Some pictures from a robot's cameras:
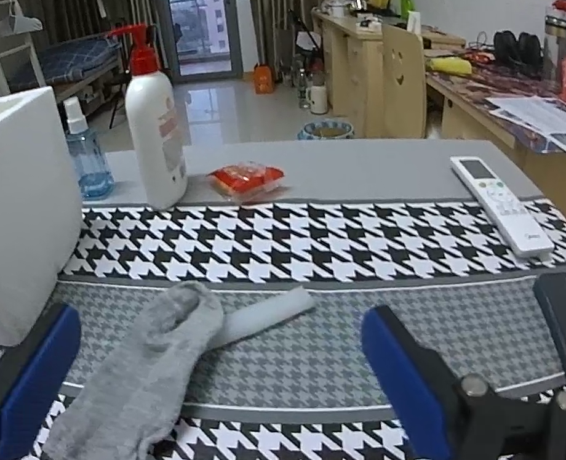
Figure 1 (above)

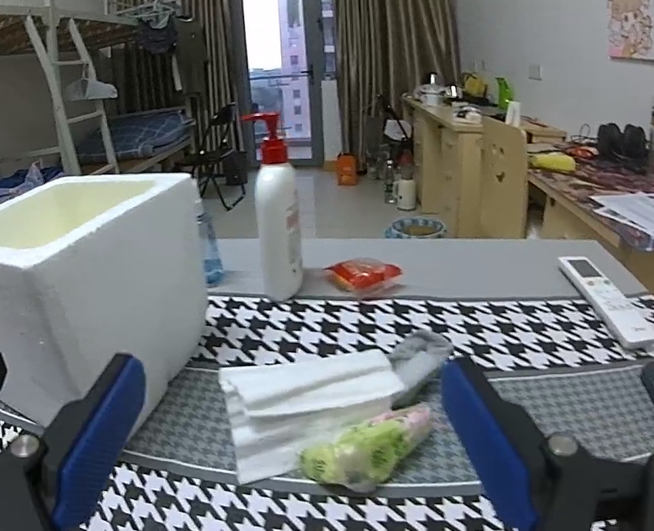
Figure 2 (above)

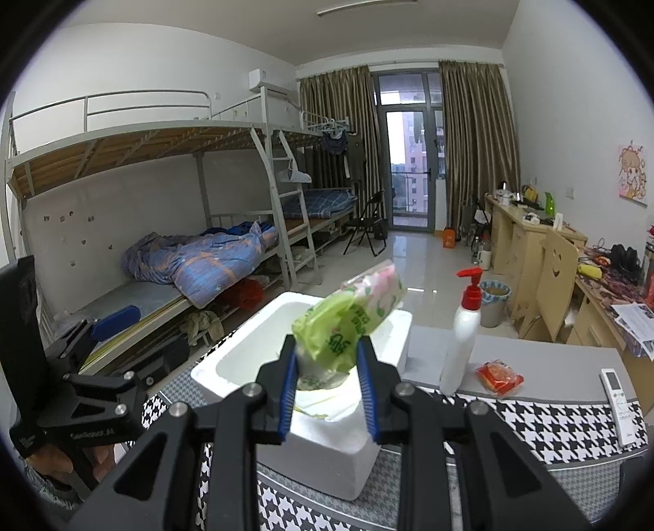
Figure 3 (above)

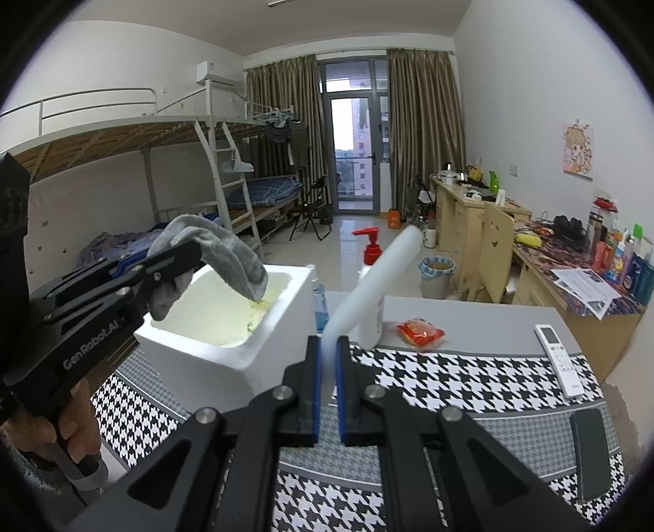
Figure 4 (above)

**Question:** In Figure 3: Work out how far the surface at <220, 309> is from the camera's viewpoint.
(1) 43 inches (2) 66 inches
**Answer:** 2

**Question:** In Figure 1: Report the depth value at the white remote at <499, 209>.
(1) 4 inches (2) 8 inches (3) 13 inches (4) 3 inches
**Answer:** 3

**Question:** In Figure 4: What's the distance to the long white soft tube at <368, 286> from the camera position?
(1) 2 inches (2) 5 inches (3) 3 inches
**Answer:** 2

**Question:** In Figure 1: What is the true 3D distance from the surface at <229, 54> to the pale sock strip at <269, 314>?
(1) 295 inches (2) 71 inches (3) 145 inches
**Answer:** 3

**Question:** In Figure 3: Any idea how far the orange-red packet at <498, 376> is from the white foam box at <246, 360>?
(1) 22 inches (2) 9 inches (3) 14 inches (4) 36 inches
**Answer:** 3

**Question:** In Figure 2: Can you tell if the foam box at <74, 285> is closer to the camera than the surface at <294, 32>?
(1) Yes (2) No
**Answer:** 1

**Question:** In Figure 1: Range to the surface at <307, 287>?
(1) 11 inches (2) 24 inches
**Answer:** 1

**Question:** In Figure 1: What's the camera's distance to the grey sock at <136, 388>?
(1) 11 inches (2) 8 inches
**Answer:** 2

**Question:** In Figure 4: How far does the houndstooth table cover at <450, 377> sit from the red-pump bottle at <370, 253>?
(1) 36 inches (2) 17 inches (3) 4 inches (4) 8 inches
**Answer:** 4

